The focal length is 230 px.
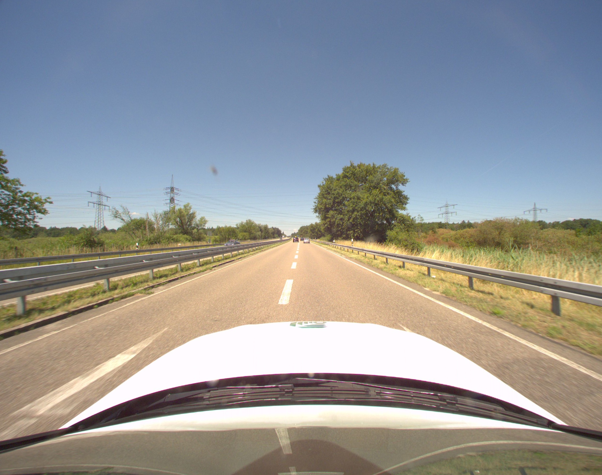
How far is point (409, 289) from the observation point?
21.0 feet

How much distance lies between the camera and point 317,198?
52858mm

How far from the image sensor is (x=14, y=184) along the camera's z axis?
17.8m

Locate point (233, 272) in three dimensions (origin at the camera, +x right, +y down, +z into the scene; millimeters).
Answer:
(-3230, 1642, 10179)

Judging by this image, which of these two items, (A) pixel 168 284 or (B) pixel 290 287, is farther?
(A) pixel 168 284

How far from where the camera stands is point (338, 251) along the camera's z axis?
23.1m

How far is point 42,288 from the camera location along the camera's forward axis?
474 centimetres

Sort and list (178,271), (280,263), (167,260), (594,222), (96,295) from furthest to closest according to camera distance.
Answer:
(594,222), (280,263), (178,271), (167,260), (96,295)

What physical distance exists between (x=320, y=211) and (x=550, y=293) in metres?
43.4

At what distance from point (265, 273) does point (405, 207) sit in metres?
35.2

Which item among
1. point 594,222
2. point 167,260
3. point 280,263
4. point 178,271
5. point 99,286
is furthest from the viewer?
point 594,222

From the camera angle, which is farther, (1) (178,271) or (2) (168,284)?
(1) (178,271)

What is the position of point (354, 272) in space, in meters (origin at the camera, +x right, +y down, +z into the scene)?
(2.14, 1.55, 9.74)

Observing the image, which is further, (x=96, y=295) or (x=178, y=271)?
(x=178, y=271)

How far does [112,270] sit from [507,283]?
10081 mm

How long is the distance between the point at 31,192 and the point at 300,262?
23945mm

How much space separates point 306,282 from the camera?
7.73 m

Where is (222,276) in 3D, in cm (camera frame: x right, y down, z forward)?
(-334, 162, 909)

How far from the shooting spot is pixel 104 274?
626 cm

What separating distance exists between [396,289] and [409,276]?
6.76ft

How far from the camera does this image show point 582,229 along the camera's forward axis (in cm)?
3721

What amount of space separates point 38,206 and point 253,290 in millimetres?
25235

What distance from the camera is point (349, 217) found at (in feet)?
126
